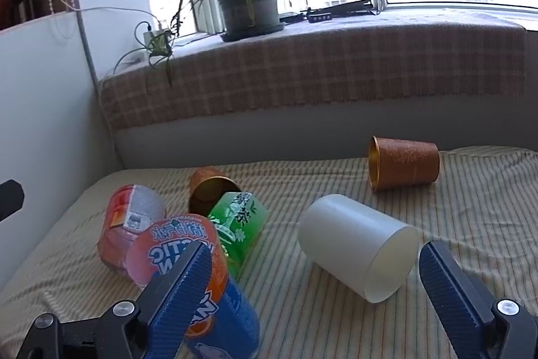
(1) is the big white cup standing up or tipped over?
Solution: it's tipped over on its side.
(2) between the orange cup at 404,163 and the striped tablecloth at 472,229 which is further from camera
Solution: the orange cup
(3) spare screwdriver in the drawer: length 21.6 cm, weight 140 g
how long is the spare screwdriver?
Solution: 21.6 cm
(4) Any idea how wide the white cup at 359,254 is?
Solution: 67 millimetres
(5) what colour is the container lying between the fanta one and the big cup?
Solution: green and white
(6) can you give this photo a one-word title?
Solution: clutter
